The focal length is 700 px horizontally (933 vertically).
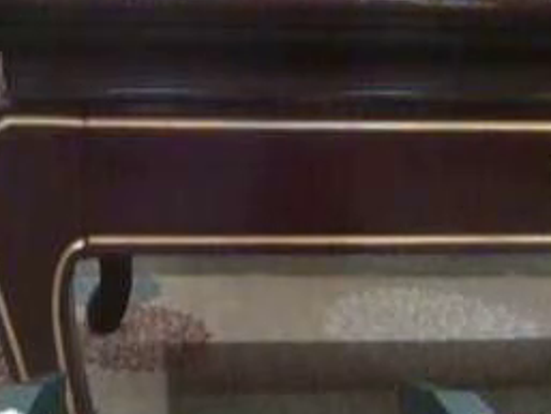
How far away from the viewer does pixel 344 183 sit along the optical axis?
0.728 metres

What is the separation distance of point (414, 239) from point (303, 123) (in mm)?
147

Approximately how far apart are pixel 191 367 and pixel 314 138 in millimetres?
642

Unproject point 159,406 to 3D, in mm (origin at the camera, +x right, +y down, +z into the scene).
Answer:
(-192, 243, 1132)

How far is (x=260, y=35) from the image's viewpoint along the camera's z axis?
0.681 meters

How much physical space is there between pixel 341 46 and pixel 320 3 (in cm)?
4.4

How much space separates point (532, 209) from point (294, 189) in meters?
0.253

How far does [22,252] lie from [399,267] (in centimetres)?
125.0

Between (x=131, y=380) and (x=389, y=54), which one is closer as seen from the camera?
(x=389, y=54)

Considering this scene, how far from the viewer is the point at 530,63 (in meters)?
0.739

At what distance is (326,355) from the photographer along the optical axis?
134.8cm

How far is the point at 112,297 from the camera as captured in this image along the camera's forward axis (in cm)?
139.6

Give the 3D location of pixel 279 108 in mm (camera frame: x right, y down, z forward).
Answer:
(2, -76, 707)

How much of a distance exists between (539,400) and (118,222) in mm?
837

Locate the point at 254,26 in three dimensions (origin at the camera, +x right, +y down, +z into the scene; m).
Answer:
(-0.023, -0.133, 0.677)

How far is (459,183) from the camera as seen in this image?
0.747m

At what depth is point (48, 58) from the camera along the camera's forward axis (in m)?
0.656

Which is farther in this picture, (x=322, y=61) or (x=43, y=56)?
(x=322, y=61)

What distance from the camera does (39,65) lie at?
25.83 inches

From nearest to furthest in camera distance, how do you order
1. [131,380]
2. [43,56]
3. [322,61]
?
[43,56], [322,61], [131,380]

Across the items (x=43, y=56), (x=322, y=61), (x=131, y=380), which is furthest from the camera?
(x=131, y=380)

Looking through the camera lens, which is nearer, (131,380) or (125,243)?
(125,243)

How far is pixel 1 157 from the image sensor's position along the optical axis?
660mm
